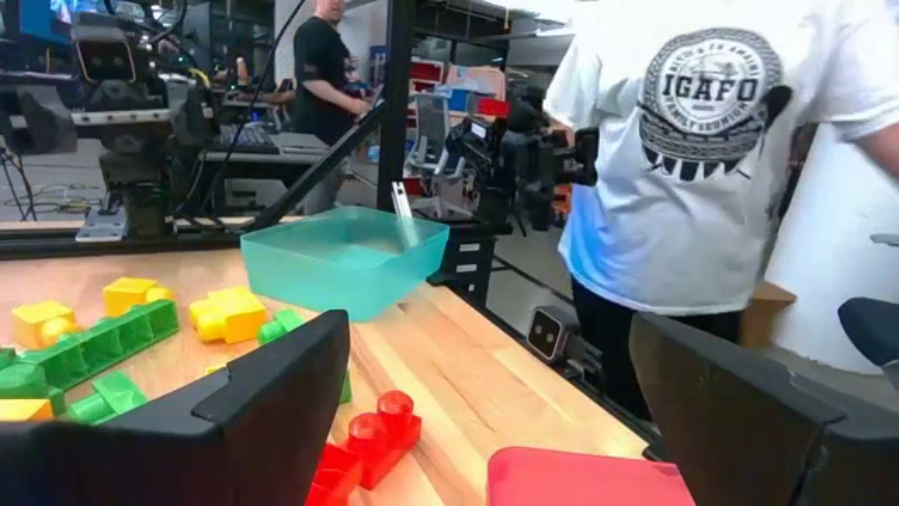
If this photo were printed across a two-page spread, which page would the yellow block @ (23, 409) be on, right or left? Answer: left
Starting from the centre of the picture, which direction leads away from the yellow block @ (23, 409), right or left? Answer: right
